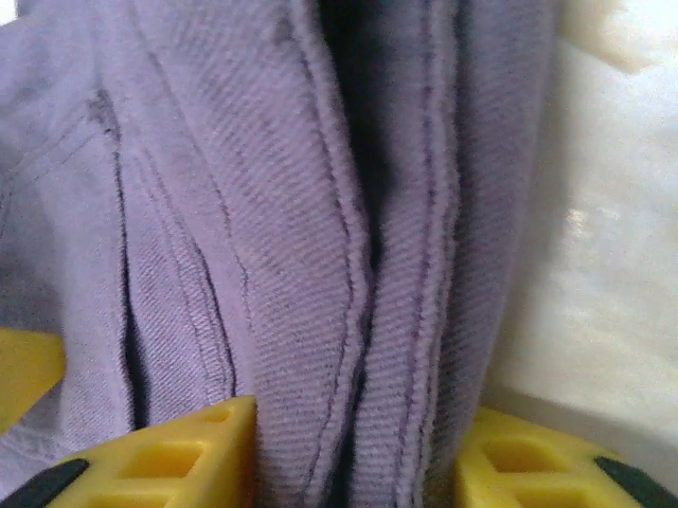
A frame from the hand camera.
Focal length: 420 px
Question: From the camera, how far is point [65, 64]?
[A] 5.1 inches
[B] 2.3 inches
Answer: A

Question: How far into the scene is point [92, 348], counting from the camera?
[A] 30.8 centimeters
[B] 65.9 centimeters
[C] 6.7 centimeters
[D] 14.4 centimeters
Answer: D

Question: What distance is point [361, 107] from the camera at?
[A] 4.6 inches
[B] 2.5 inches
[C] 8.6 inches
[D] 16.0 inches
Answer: B

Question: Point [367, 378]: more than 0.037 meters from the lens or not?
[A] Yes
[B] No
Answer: A

